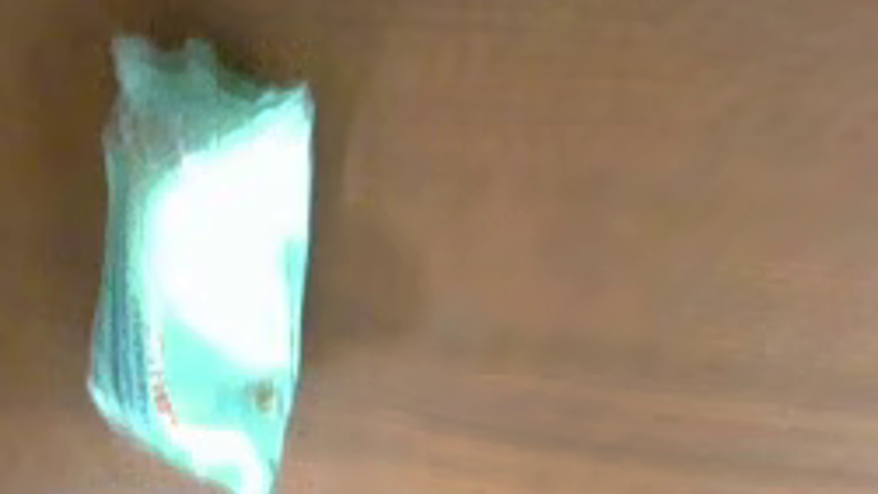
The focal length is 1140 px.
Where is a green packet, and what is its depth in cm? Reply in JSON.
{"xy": [208, 138], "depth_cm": 27.8}
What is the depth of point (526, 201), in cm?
31.6
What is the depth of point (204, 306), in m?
0.30
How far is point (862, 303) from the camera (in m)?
0.31
